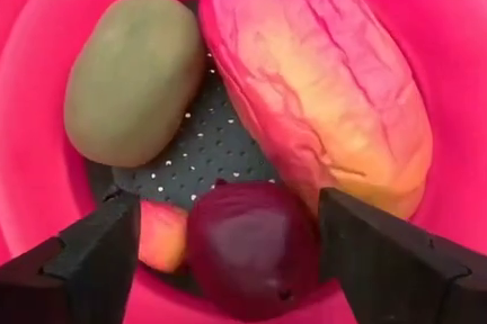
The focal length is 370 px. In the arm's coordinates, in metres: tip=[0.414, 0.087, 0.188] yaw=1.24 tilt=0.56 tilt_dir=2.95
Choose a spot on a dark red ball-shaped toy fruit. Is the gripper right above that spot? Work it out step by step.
Dark red ball-shaped toy fruit: pixel (250, 246)
Going straight down, the gripper lands at: (228, 201)
Offset right in the image ≈ 0.006 m
Offset up in the image ≈ -0.015 m
Image right, in the arm's axes = (cos(yaw), sin(yaw)) = (cos(1.24), sin(1.24)) = (0.325, 0.946)
Image up, in the arm's axes = (-sin(yaw), cos(yaw)) = (-0.946, 0.325)
Move = offset right × image right + offset up × image up = 0.006 × (0.325, 0.946) + (-0.015) × (-0.946, 0.325) = (0.016, 0.001) m
Goal = tip + move = (0.414, 0.087) + (0.016, 0.001) = (0.430, 0.088) m
Distance to move = √(0.016² + 0.001²) = 0.016 m
Lined up (within 0.02 m)? 0.016 < 0.02, so yes
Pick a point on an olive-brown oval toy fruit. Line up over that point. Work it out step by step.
Olive-brown oval toy fruit: pixel (132, 78)
Going straight down, the gripper lands at: (228, 201)
Offset right in the image ≈ -0.033 m
Offset up in the image ≈ 0.043 m
Image right, in the arm's axes = (cos(yaw), sin(yaw)) = (cos(1.24), sin(1.24)) = (0.325, 0.946)
Image up, in the arm's axes = (-sin(yaw), cos(yaw)) = (-0.946, 0.325)
Move = offset right × image right + offset up × image up = -0.033 × (0.325, 0.946) + 0.043 × (-0.946, 0.325) = (-0.051, -0.017) m
Goal = tip + move = (0.414, 0.087) + (-0.051, -0.017) = (0.363, 0.070) m
Distance to move = √((-0.051)² + (-0.017)²) = 0.054 m
Lined up before moving (within 0.02 m)? 0.054 ≥ 0.02, so no
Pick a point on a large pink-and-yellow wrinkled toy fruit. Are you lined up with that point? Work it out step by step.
Large pink-and-yellow wrinkled toy fruit: pixel (316, 78)
Going straight down, the gripper lands at: (228, 201)
Offset right in the image ≈ 0.027 m
Offset up in the image ≈ 0.036 m
Image right, in the arm's axes = (cos(yaw), sin(yaw)) = (cos(1.24), sin(1.24)) = (0.325, 0.946)
Image up, in the arm's axes = (-sin(yaw), cos(yaw)) = (-0.946, 0.325)
Move = offset right × image right + offset up × image up = 0.027 × (0.325, 0.946) + 0.036 × (-0.946, 0.325) = (-0.025, 0.037) m
Goal = tip + move = (0.414, 0.087) + (-0.025, 0.037) = (0.389, 0.124) m
Distance to move = √((-0.025)² + 0.037²) = 0.045 m
Lined up (within 0.02 m)? 0.045 ≥ 0.02, so no
